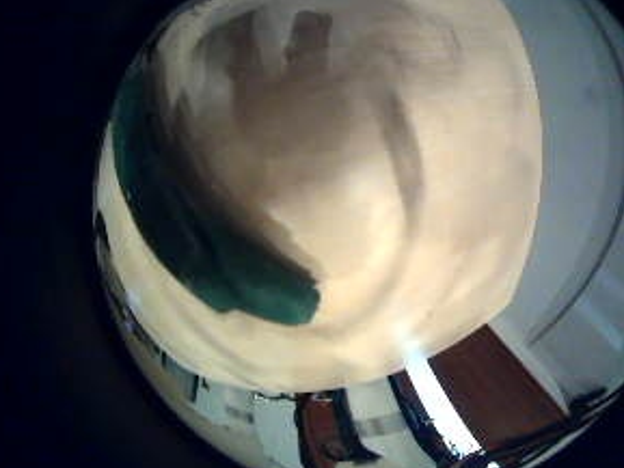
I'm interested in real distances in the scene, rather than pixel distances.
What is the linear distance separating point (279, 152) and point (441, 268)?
0.436 ft

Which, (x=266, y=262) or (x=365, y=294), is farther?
(x=365, y=294)

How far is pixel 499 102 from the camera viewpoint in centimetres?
3.1

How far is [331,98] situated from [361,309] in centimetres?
13.8

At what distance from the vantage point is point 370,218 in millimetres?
83

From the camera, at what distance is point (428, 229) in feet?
0.268

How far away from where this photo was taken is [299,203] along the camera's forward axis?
83mm

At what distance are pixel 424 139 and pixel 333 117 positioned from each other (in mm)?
47

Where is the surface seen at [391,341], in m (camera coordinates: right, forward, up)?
(0.074, 0.150, -0.124)

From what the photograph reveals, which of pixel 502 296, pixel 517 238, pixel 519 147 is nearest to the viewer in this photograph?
pixel 519 147

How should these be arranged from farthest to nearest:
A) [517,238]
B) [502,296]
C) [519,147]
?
[502,296], [517,238], [519,147]

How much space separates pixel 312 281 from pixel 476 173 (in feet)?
0.420

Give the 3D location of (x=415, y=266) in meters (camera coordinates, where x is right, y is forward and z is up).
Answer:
(0.069, 0.096, -0.025)

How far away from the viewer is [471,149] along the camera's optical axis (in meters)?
0.053

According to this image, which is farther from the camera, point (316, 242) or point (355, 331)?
point (355, 331)

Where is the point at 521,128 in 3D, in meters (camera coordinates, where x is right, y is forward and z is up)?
(0.145, 0.031, 0.077)

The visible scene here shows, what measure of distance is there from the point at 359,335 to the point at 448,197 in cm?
14.3

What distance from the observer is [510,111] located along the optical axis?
0.029m

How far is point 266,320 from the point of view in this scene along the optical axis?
9.1cm

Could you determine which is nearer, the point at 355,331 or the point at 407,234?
the point at 407,234

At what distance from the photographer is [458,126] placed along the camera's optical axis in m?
0.049

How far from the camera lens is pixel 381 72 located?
0.047m
